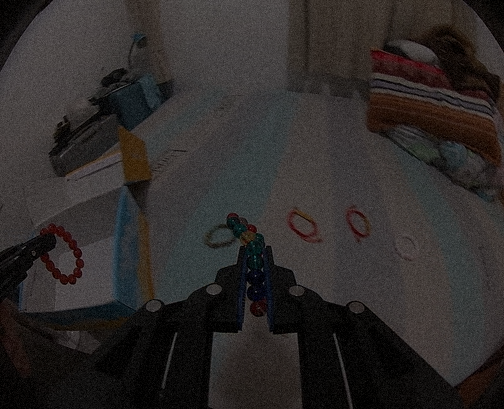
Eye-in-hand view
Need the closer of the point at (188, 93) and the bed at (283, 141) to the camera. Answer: The bed at (283, 141).
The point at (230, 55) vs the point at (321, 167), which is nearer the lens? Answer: The point at (321, 167).
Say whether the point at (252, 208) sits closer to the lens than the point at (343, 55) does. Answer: Yes.
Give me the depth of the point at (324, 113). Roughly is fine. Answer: ~0.81 metres.
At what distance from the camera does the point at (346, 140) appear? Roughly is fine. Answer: ~0.66 metres.
